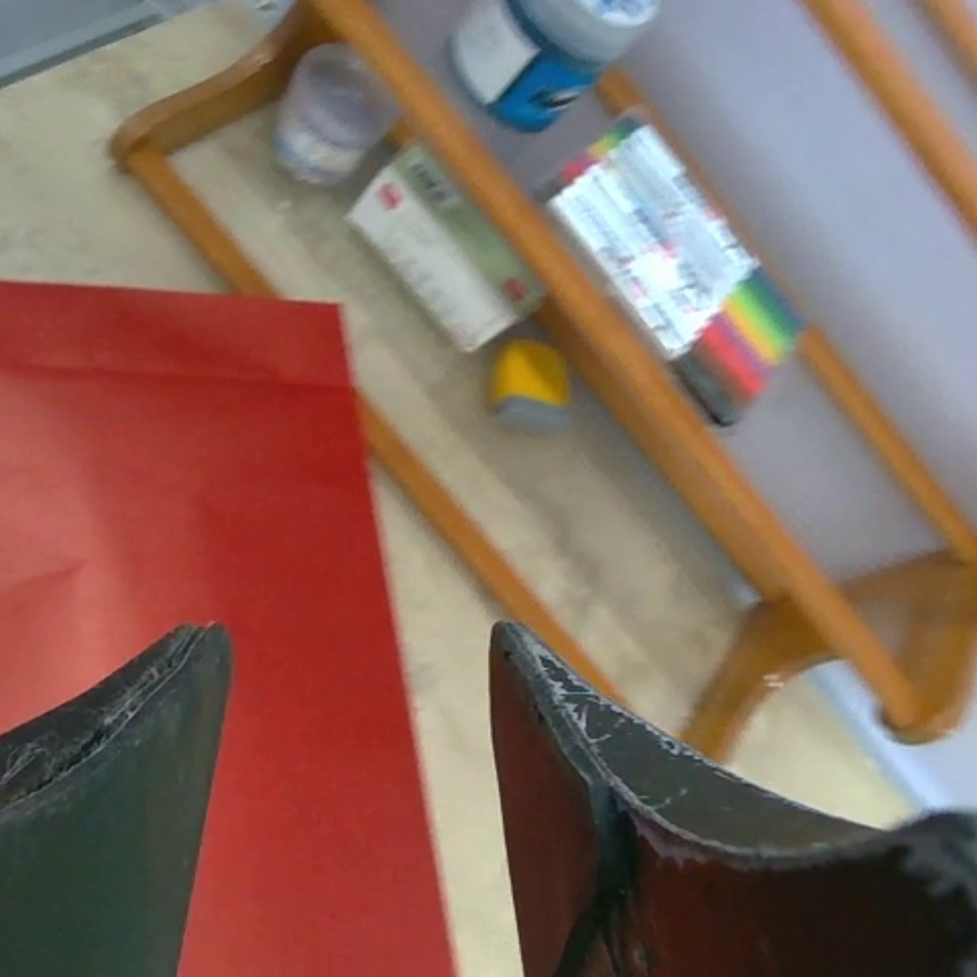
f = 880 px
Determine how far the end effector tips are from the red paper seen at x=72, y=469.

Close to 0.214 m.

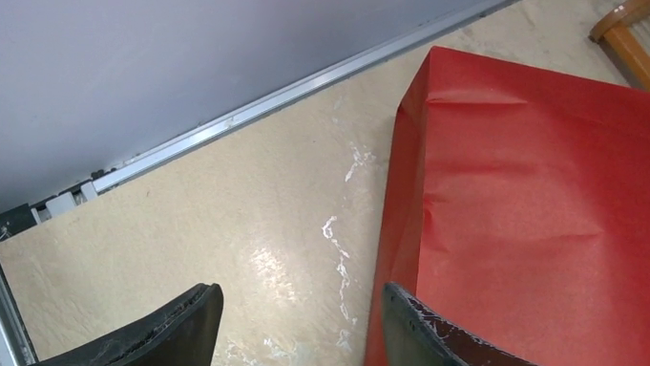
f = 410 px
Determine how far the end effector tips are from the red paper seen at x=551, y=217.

Close to 0.161 m.

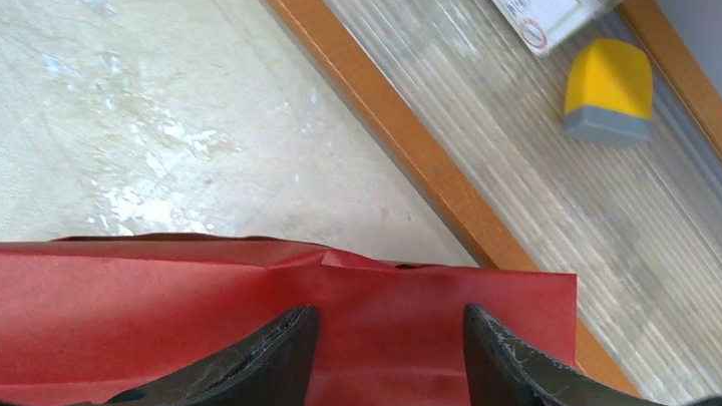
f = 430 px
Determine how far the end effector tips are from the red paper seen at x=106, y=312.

Close to 0.085 m.

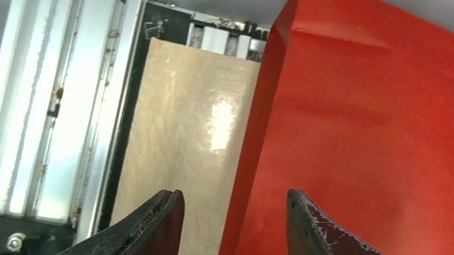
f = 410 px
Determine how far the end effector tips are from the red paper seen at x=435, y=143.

Close to 0.162 m.

